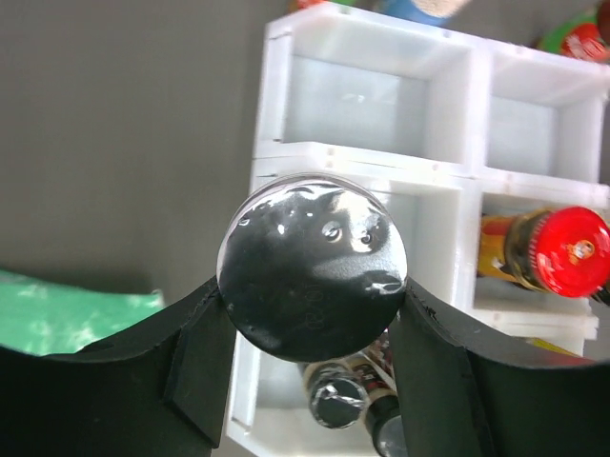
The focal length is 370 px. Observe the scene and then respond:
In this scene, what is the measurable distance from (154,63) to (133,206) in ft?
0.430

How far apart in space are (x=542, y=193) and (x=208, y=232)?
0.989 feet

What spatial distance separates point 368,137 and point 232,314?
11.78 inches

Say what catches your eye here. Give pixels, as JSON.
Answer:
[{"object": "clear jar", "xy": [313, 267]}]

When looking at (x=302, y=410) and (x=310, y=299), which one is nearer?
(x=310, y=299)

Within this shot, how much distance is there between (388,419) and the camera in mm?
264

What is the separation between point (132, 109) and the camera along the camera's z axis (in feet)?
1.084

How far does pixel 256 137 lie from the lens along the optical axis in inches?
12.71

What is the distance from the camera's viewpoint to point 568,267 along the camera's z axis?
0.258 metres

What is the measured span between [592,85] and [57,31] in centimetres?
49.4

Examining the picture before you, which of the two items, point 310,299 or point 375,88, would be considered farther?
point 375,88

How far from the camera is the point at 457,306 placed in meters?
0.308

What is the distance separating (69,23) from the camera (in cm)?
32.0

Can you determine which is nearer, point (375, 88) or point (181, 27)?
point (181, 27)

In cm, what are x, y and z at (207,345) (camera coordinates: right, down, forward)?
(-2.7, 3.0, 9.6)

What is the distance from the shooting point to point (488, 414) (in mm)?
58

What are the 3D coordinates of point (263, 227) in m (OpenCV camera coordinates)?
(-0.013, -0.001, 0.106)

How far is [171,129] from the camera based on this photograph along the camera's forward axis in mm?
337
